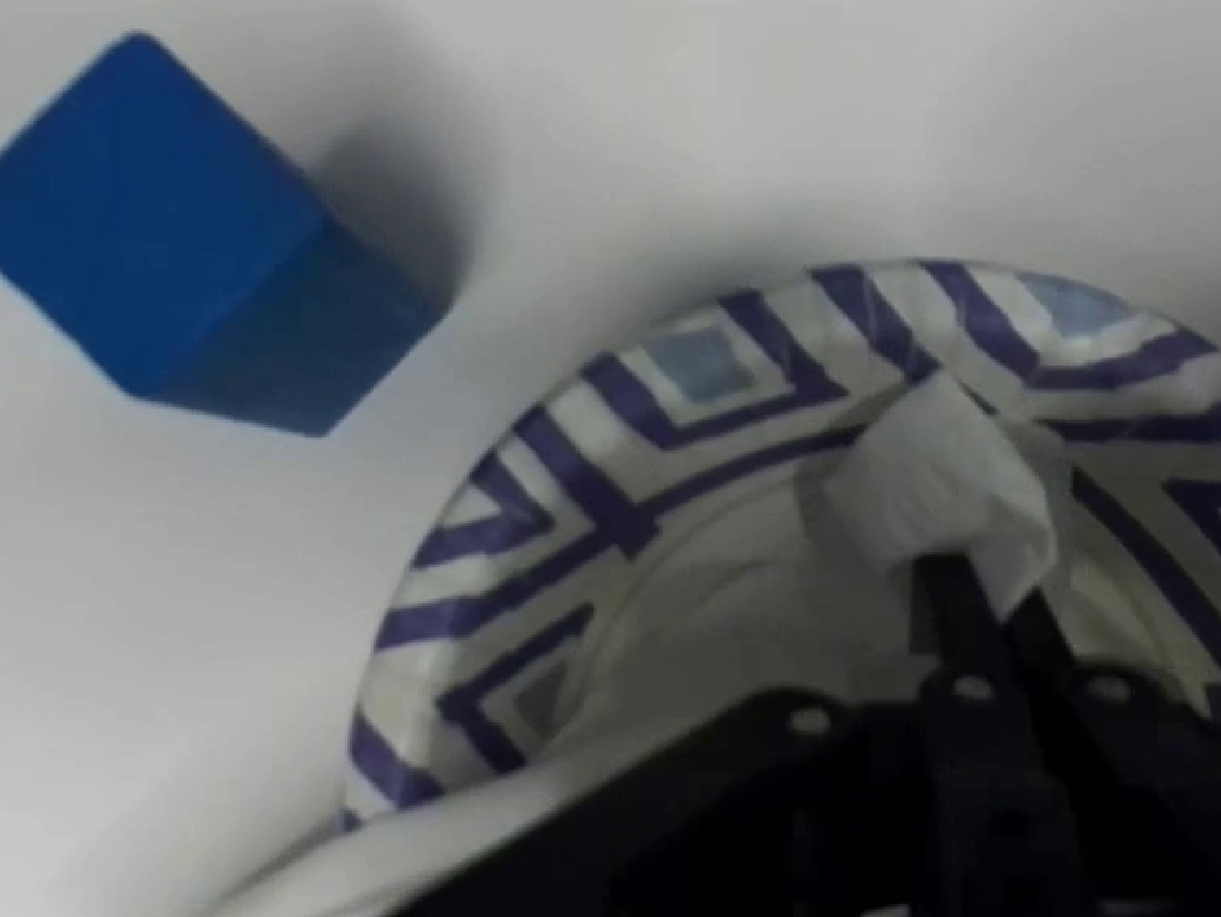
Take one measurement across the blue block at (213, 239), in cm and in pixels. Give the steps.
Actual span ≈ 3.0 cm
Opposite edges: (95, 364), (289, 159)
Apparent span = √((289 - 95)² + (364 - 159)²) = 282 px
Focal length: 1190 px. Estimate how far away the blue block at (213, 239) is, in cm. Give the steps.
Depth = focal length · actual span / apparent span = 1190 · 3.0 / 282 = 12.7 cm
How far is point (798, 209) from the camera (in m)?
0.196
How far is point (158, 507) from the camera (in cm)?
19.3
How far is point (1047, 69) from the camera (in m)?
0.197
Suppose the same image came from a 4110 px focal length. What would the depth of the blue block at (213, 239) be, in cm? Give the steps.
Depth = focal length · actual span / apparent span = 4110 · 3.0 / 282 = 43.7 cm
